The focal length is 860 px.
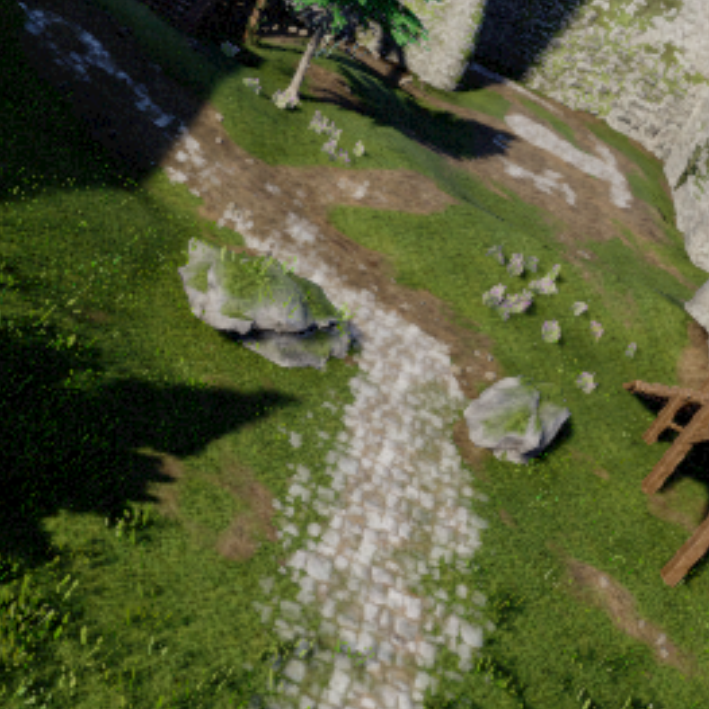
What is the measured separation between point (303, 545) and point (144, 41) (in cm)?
1718

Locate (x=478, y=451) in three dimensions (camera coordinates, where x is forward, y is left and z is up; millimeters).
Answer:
(18816, -2755, -2085)

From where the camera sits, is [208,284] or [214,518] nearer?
[214,518]

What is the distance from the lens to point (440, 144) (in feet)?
117

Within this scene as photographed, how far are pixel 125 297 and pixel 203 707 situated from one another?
8.64 meters

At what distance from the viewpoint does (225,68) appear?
2791 cm

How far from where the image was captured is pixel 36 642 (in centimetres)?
1124

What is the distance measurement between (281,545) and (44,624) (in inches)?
152

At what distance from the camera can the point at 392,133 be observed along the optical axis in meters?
31.7

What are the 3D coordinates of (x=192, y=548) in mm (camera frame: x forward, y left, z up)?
(13424, 2372, -2874)

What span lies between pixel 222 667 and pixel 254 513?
298 centimetres

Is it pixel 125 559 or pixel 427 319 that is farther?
pixel 427 319

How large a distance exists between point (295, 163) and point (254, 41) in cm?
809

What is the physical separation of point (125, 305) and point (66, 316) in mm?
1751

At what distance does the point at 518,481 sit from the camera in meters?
18.5

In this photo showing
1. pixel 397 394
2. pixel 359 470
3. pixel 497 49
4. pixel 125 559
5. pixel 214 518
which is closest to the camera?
pixel 125 559

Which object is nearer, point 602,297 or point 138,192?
point 138,192

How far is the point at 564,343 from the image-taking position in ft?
82.0

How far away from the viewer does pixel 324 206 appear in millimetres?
25183

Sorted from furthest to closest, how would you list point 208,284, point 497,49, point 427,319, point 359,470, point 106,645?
point 497,49
point 427,319
point 208,284
point 359,470
point 106,645

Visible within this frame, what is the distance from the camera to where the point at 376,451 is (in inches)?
680

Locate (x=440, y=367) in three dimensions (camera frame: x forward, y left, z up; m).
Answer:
(21.08, -2.16, -0.29)

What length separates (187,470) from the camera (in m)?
14.7
